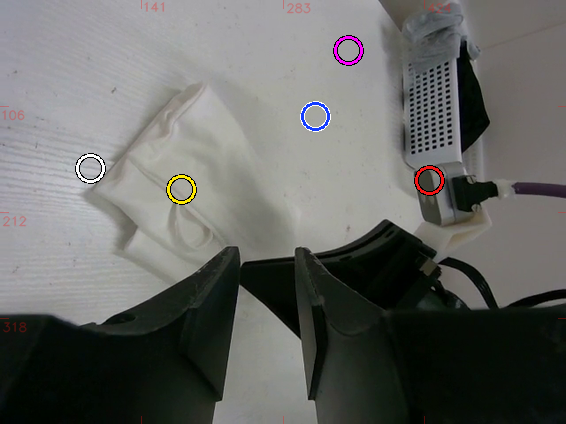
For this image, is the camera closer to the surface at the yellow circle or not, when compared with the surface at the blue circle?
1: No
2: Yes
2
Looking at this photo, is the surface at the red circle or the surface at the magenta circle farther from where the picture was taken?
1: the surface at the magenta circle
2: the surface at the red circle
1
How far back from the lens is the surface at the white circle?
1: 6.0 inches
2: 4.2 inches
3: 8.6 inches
3
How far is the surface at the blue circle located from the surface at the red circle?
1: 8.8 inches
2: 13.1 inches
1
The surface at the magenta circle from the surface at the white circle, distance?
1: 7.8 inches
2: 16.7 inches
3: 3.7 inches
2
